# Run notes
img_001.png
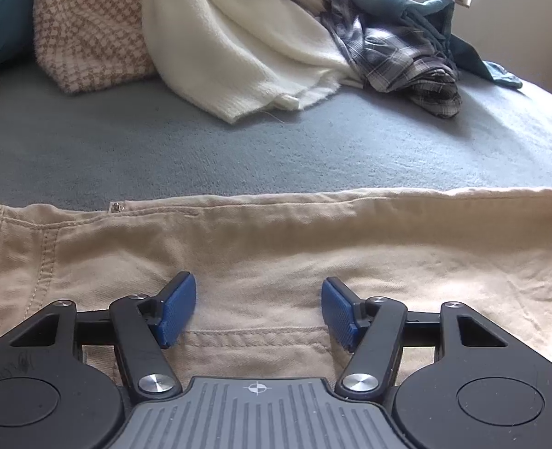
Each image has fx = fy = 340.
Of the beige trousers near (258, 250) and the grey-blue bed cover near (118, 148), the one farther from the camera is the grey-blue bed cover.
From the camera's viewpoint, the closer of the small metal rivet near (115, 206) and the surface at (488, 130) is the small metal rivet near (115, 206).
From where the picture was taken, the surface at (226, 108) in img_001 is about 29 cm away.
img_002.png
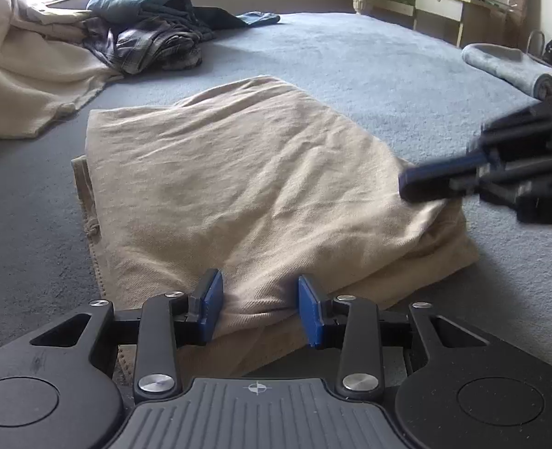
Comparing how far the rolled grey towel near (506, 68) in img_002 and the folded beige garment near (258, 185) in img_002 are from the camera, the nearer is the folded beige garment.
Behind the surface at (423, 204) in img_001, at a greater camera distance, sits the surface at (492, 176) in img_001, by 11 cm.
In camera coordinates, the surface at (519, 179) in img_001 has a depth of 32 cm.
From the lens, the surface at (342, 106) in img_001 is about 35 cm away.
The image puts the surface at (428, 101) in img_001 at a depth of 38 cm.
